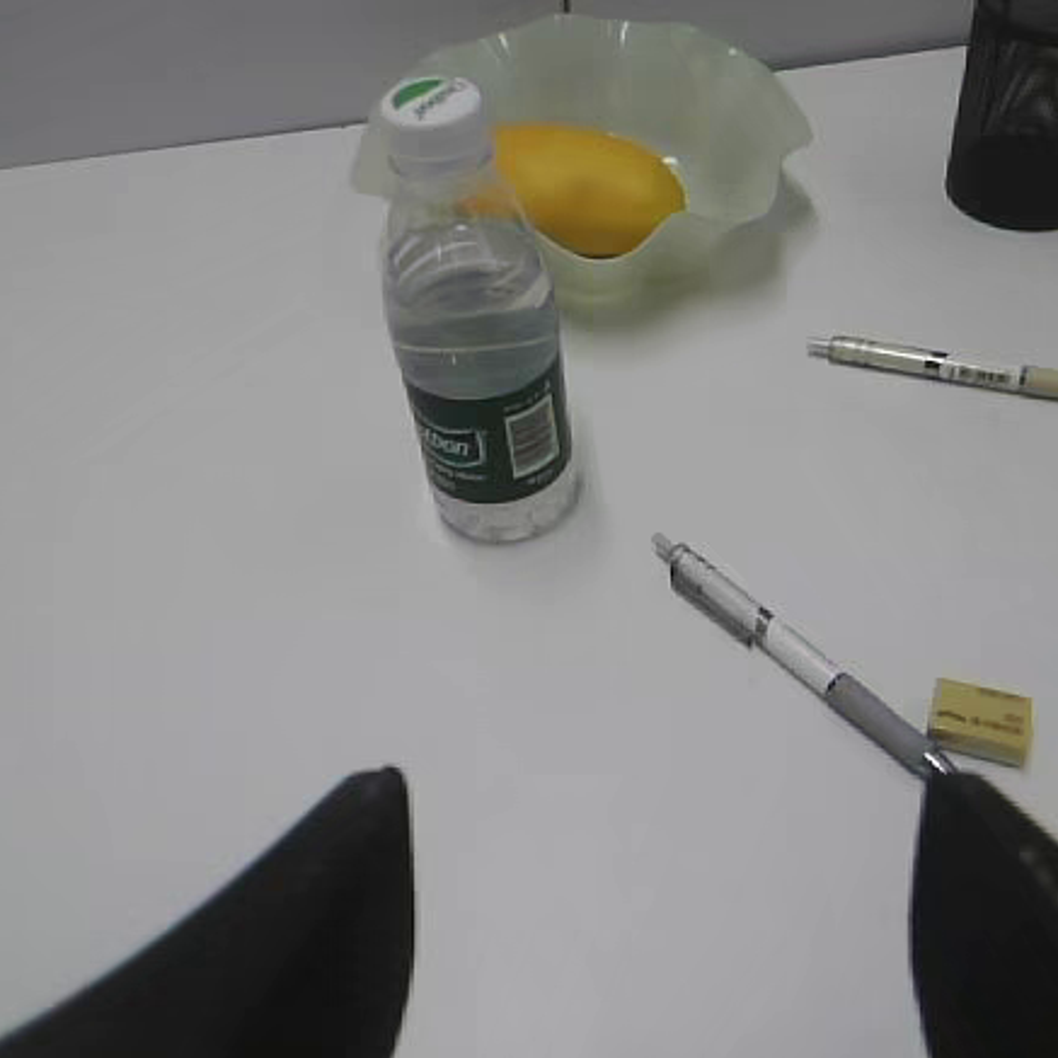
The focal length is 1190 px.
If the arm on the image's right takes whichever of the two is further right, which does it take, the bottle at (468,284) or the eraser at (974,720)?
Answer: the eraser
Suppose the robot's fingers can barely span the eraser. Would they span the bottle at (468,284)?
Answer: no
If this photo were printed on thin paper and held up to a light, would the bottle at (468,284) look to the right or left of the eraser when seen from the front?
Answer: left
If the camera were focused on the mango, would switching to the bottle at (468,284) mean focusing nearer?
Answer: yes
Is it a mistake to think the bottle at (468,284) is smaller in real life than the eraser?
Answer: yes
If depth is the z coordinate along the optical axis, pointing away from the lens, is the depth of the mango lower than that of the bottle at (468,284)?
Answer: no
